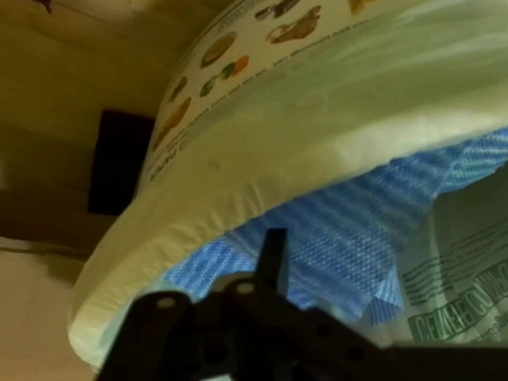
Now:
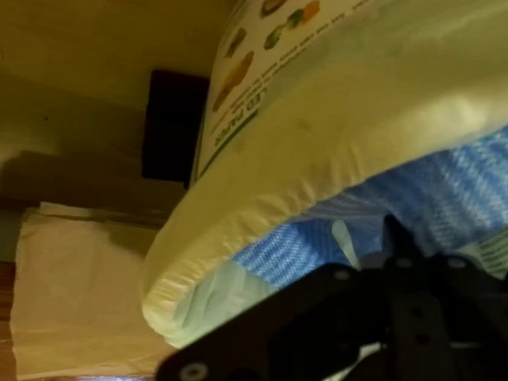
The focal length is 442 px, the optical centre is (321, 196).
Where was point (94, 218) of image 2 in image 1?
[33, 250]
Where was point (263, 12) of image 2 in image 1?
[203, 63]
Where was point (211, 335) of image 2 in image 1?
on the gripper
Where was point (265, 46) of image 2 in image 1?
[201, 93]
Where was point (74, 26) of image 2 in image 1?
[27, 66]
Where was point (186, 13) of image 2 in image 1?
[136, 59]
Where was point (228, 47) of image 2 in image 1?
[172, 92]
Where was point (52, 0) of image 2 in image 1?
[5, 43]
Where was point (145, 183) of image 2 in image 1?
[93, 218]
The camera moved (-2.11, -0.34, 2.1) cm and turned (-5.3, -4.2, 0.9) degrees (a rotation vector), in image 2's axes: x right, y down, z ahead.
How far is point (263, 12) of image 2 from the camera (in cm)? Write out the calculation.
In image 1: (203, 63)
Lens distortion: small
With the camera's turn undone = (203, 63) rotated by (5.3, 4.2, -0.9) degrees = (231, 21)
Disparity in x = 231 - 263 = -32 px
Pixels from centre = 231 - 321 = -90 px
Depth = (focal length * move right - pixels from centre * move ahead) / disparity = (442 * (-2.11) - (-90) * 2.1) / (-32) = (-932.62 - (-189)) / (-32) = -743.62 / (-32) = 23.2 cm
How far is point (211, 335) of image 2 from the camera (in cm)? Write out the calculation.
In image 1: it moves with the camera, so can't triangulate
Depth by eye ≈ 9.6 cm
